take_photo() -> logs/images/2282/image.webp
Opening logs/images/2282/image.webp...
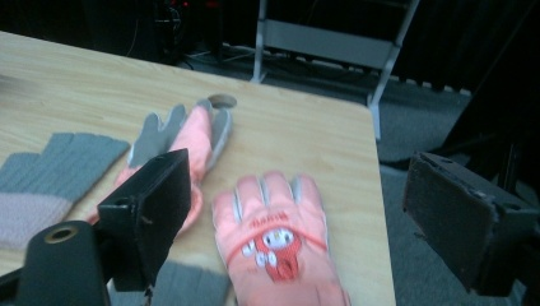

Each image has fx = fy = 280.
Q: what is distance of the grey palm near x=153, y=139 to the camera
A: 32 cm or so.
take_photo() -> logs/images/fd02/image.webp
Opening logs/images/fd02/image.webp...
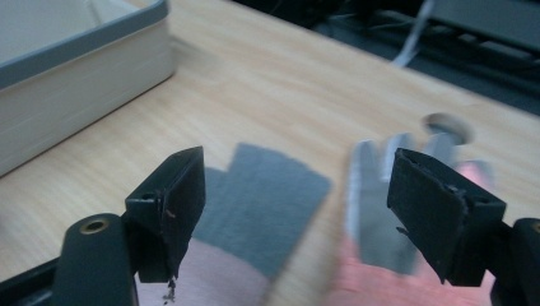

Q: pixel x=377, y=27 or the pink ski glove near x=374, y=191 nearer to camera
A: The pink ski glove near x=374, y=191 is in front.
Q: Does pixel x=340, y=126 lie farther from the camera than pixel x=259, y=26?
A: nope
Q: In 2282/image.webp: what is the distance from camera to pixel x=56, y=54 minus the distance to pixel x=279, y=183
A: 24 cm behind.
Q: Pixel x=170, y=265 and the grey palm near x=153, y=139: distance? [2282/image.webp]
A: 15 cm
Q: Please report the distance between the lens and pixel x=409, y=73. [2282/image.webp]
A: Its depth is about 201 cm.
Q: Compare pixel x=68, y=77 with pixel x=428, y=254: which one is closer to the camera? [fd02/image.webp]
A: Going with pixel x=428, y=254.
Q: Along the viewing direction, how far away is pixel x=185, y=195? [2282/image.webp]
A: Around 9 cm.
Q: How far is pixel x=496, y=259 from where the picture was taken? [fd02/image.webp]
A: It's about 6 cm away.
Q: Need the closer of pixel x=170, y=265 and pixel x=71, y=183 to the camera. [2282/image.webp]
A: That would be pixel x=170, y=265.
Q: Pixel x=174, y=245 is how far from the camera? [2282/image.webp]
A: Roughly 26 cm.
